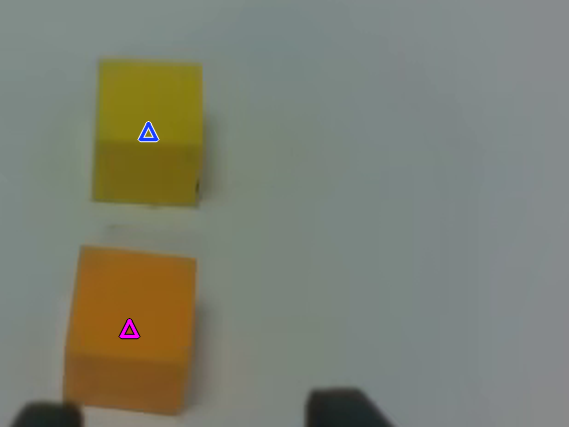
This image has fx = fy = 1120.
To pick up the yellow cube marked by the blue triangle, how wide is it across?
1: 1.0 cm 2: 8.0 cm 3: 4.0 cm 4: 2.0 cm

3: 4.0 cm

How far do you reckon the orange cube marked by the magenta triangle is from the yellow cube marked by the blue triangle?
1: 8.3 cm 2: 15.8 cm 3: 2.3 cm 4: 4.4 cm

1: 8.3 cm

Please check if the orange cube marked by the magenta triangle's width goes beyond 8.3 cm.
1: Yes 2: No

2: No

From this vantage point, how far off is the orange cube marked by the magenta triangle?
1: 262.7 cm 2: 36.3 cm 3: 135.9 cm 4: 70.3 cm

2: 36.3 cm

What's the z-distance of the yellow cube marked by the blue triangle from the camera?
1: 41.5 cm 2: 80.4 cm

1: 41.5 cm

